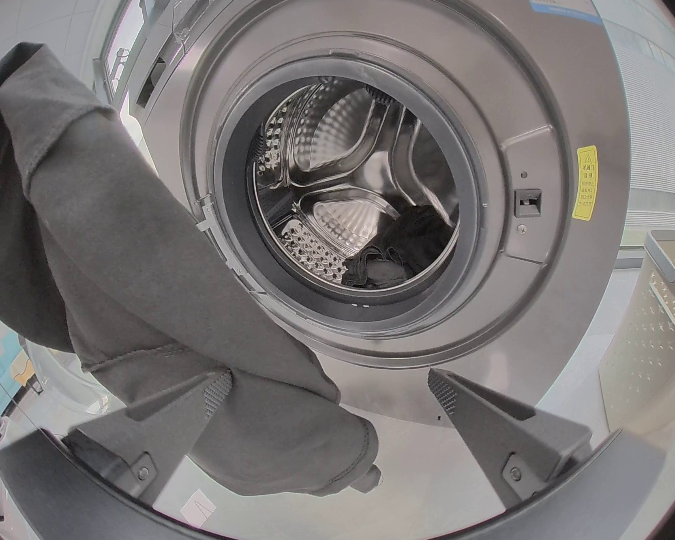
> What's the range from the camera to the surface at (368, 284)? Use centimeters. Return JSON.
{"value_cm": 37.1}
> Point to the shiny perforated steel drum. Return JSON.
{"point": [341, 222]}
